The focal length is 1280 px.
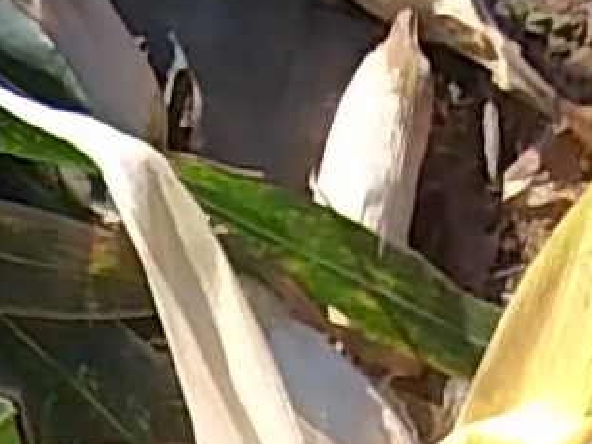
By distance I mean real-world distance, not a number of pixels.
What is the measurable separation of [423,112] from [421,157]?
32mm

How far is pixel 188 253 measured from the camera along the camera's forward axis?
387mm

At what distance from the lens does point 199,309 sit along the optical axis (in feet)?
1.259

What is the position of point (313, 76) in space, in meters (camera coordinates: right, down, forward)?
(0.012, -0.112, 1.017)

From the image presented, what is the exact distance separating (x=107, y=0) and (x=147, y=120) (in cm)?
10.4

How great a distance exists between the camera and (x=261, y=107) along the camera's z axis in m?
0.993

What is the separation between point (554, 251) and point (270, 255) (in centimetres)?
47.4

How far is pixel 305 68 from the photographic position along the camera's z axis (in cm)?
101.7

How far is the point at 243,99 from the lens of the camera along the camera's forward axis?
0.993 m

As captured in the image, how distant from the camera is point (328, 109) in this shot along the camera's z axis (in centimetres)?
98.1

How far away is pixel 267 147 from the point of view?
97.8 centimetres

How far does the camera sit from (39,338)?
731 millimetres

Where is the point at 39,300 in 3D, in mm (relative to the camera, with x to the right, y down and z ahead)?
(-145, 44, 711)

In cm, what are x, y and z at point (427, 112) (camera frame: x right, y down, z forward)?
(9.1, -7.7, 94.6)

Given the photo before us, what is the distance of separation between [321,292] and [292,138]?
181 millimetres

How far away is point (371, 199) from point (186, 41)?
207mm

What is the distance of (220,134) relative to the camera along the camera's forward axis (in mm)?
979
